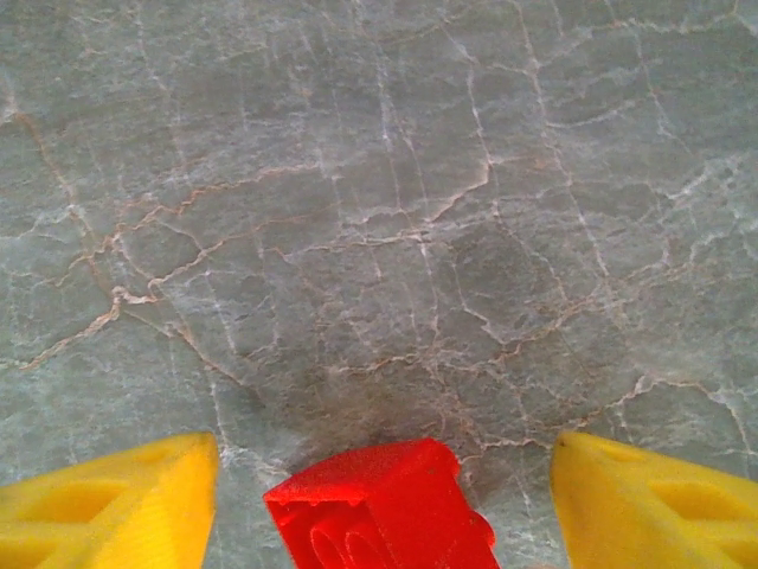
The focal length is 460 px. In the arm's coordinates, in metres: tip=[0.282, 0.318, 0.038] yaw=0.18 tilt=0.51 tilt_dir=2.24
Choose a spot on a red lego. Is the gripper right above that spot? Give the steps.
Red lego: pixel (379, 510)
Where the gripper would land: (385, 454)
Gap right in the image: about 0.002 m
Gap up in the image: about -0.003 m
Image right, in the arm's axes = (cos(yaw), sin(yaw)) = (cos(0.18), sin(0.18)) = (0.984, 0.179)
Image up, in the arm's axes = (-sin(yaw), cos(yaw)) = (-0.179, 0.984)
Move = gap right * image right + gap up * image up = 0.002 * (0.984, 0.179) + (-0.003) * (-0.179, 0.984) = (0.003, -0.003) m
Goal = tip + move = (0.282, 0.318) + (0.003, -0.003) = (0.285, 0.315) m
Distance to move = sqrt(0.003^2 + (-0.003)^2) = 0.004 m
Lined up (within 0.02 m)? 0.004 < 0.02, so yes
